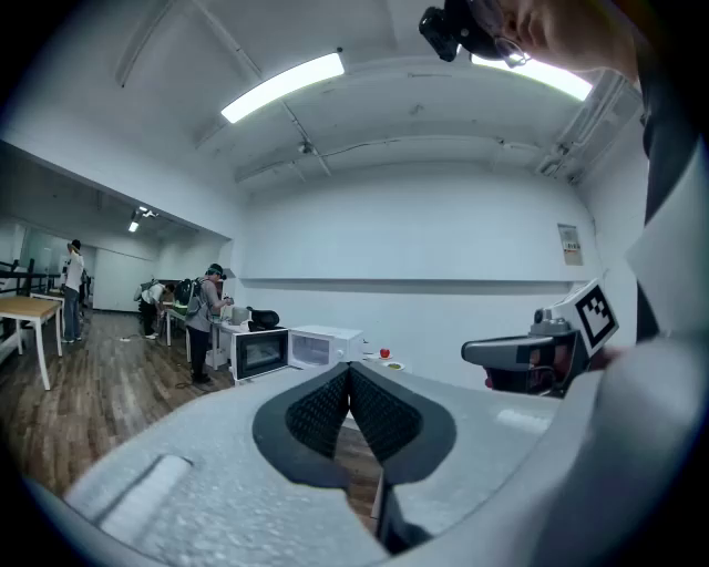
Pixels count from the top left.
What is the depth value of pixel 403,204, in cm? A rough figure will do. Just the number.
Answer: 193
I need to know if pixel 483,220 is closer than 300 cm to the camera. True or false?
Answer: True.
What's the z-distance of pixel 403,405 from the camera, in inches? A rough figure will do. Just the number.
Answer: 2
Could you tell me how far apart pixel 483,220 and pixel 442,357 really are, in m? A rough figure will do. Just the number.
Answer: 1.66
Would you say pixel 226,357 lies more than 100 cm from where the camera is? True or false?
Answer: True.
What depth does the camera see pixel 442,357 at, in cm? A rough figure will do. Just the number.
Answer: 166
